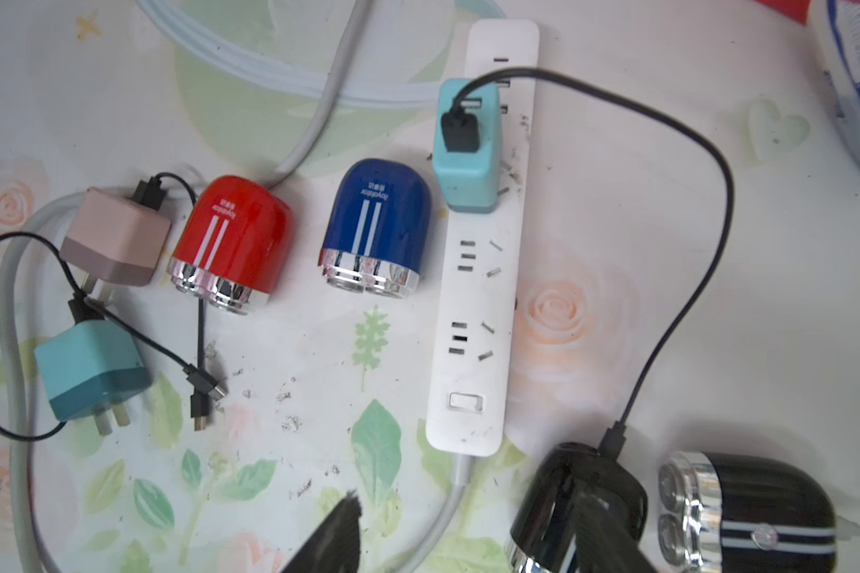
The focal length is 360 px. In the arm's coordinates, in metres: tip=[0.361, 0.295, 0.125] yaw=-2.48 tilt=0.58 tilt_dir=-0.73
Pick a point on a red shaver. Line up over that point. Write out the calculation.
Red shaver: pixel (225, 265)
Spot straight below the gripper: (488, 434)
Error right in the picture ≈ -0.146 m
Error up in the picture ≈ 0.082 m
Picture right, in the arm's axes = (cos(yaw), sin(yaw)) = (cos(-2.48), sin(-2.48)) = (-0.789, -0.614)
Picture up, in the arm's axes = (-sin(yaw), cos(yaw)) = (0.614, -0.789)
Move = error right * picture right + error up * picture up = -0.146 * (-0.789, -0.614) + 0.082 * (0.614, -0.789) = (0.166, 0.025) m
Target = tip + move = (0.361, 0.295) + (0.166, 0.025) = (0.527, 0.320) m
Length of the move = sqrt(0.166^2 + 0.025^2) = 0.168 m
Lined up already (within 0.02 m)? 0.168 >= 0.02, so no
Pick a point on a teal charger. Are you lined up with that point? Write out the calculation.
Teal charger: pixel (93, 371)
Spot straight below the gripper: (488, 434)
Error right in the picture ≈ -0.229 m
Error up in the picture ≈ 0.026 m
Picture right, in the arm's axes = (cos(yaw), sin(yaw)) = (cos(-2.48), sin(-2.48)) = (-0.789, -0.614)
Picture up, in the arm's axes = (-sin(yaw), cos(yaw)) = (0.614, -0.789)
Move = error right * picture right + error up * picture up = -0.229 * (-0.789, -0.614) + 0.026 * (0.614, -0.789) = (0.197, 0.120) m
Target = tip + move = (0.361, 0.295) + (0.197, 0.120) = (0.558, 0.415) m
Length of the move = sqrt(0.197^2 + 0.120^2) = 0.231 m
Lined up (within 0.02 m)? 0.231 >= 0.02, so no
